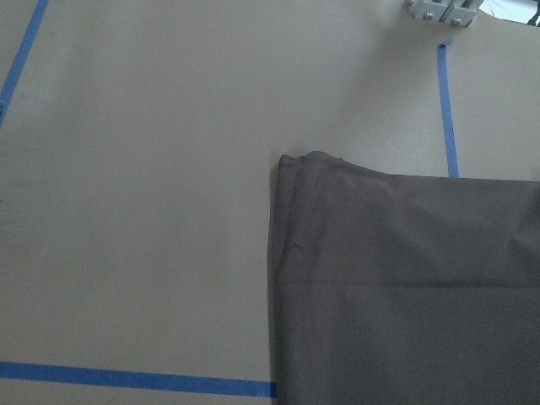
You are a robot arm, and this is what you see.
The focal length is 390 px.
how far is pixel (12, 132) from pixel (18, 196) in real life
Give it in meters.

0.057m

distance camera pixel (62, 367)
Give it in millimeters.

263mm

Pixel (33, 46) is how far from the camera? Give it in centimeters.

34.9cm

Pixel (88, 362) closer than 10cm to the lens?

no

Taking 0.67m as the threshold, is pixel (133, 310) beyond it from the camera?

no

